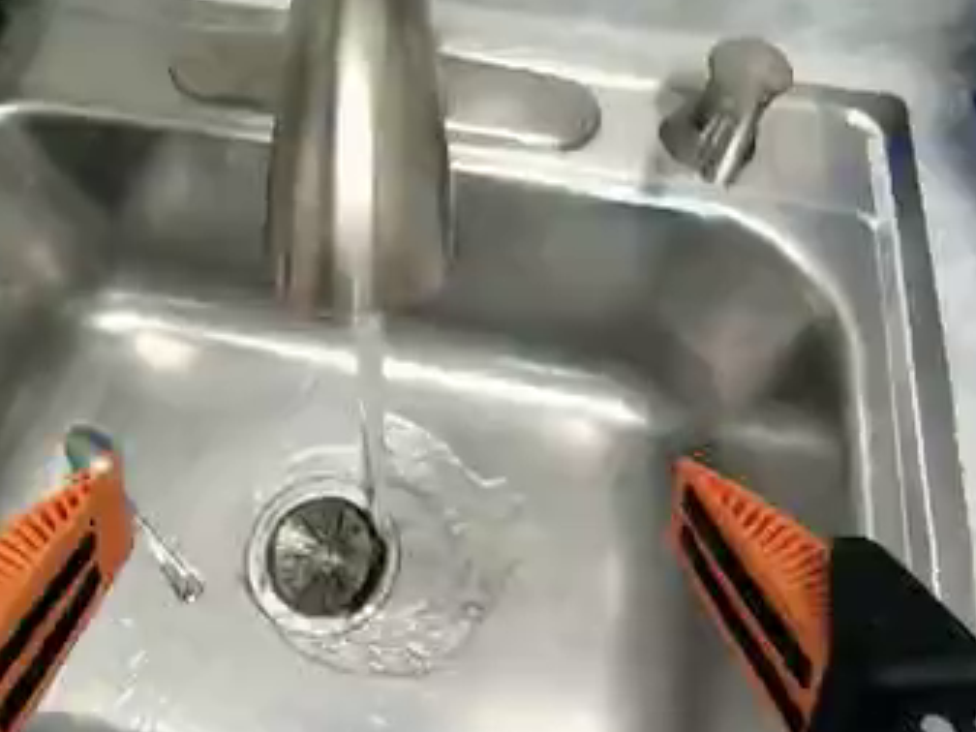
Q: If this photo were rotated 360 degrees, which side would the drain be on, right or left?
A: left
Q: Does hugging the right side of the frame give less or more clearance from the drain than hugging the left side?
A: more
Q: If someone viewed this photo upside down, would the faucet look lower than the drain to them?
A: yes
